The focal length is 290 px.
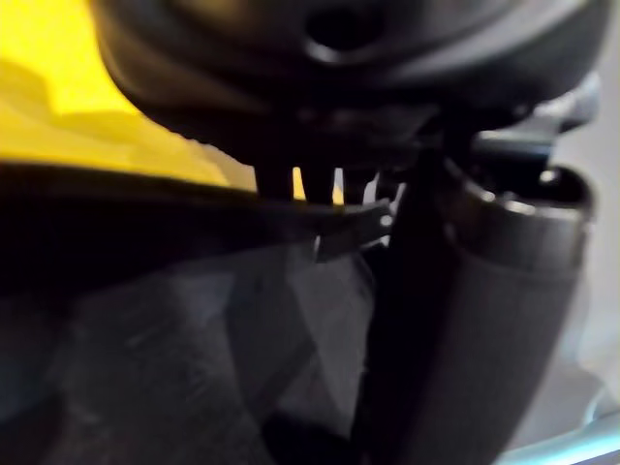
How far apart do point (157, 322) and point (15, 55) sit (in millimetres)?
96

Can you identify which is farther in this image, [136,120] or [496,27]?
[136,120]

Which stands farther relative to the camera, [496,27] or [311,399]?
[311,399]

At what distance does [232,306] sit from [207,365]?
1.6cm

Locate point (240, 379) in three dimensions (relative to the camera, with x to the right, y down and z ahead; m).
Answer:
(-0.022, 0.034, 0.076)

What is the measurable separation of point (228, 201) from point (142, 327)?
3.9 centimetres

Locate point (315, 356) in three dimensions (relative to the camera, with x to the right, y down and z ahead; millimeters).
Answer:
(-3, 38, 104)

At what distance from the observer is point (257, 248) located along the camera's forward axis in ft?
0.312

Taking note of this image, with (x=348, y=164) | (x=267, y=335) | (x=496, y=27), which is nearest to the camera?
(x=496, y=27)

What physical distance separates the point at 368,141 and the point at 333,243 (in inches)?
2.32

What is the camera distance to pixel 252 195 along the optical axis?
8.9cm

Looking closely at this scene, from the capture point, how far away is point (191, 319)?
6.9 centimetres

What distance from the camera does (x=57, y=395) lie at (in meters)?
0.047

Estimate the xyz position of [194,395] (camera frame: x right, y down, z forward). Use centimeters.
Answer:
(-2.8, 3.2, 6.3)

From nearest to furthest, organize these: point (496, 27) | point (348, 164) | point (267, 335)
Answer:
point (496, 27) < point (348, 164) < point (267, 335)

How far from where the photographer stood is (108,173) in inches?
2.81

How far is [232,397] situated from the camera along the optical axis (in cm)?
7.2

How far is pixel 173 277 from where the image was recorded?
2.80 inches

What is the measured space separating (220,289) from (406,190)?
0.178ft

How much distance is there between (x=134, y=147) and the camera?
0.104 m

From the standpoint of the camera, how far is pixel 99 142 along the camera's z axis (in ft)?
0.309

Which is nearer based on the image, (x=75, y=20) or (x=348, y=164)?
(x=348, y=164)

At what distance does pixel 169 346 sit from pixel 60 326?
19mm
